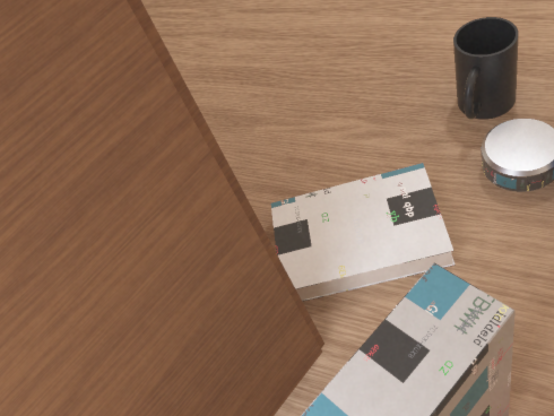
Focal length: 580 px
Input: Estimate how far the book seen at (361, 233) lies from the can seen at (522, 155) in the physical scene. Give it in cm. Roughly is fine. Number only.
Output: 19
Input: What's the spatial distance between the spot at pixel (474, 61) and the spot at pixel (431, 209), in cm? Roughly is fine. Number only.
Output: 18
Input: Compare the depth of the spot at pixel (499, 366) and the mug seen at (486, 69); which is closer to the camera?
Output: spot at pixel (499, 366)
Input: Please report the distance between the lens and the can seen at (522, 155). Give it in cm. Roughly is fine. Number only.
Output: 61
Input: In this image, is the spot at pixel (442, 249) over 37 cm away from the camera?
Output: yes
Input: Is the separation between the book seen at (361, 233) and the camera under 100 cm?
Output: yes
